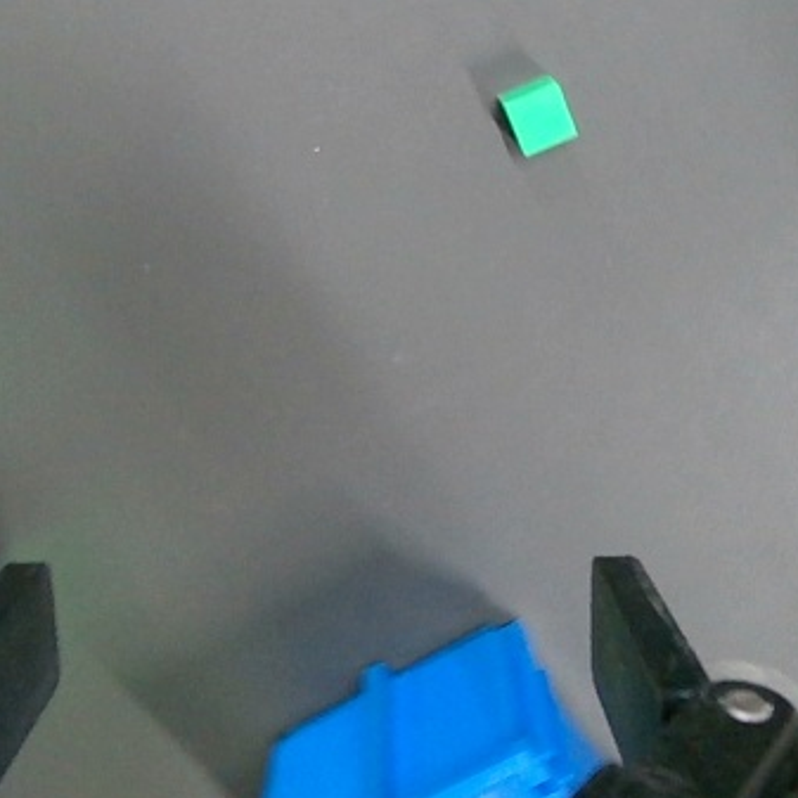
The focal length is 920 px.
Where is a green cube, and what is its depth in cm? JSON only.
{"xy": [536, 110], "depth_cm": 56.1}
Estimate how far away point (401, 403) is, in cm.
66.7
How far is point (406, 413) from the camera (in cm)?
67.0
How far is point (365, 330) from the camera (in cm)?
64.8
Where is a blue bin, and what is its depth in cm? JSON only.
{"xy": [458, 742], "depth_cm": 63.8}
